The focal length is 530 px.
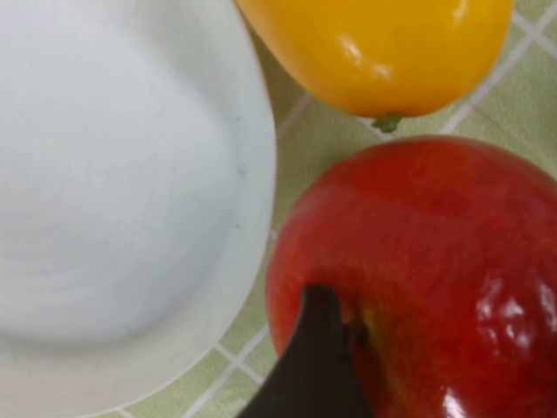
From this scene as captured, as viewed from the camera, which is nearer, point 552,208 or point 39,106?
point 552,208

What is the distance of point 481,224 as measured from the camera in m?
0.095

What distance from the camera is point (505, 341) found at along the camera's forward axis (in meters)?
0.087

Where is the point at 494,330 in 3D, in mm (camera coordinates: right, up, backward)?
(35, -20, -88)

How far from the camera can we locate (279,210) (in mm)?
176

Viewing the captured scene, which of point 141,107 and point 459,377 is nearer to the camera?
point 459,377

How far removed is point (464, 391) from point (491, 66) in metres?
0.073

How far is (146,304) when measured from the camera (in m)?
0.187

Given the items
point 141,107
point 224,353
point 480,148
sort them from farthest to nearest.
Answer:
point 224,353
point 141,107
point 480,148

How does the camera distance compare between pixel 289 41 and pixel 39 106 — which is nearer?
pixel 289 41

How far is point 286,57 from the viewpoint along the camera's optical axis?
0.123 m

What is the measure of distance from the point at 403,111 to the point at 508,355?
0.196ft

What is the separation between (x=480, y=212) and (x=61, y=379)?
0.162m

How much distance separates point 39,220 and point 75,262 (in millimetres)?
18

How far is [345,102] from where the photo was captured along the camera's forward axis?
0.404 feet

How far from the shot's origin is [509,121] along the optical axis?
16.0 centimetres

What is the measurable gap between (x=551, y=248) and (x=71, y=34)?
145 millimetres

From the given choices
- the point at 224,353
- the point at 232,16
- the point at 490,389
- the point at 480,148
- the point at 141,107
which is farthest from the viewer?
the point at 224,353

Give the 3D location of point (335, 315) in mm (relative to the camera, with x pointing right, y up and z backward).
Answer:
(11, -20, -98)

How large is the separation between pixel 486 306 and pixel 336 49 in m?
0.060

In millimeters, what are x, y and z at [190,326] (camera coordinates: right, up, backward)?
(-30, -39, -177)

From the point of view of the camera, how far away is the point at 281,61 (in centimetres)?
12.8

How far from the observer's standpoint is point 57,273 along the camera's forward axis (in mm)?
189
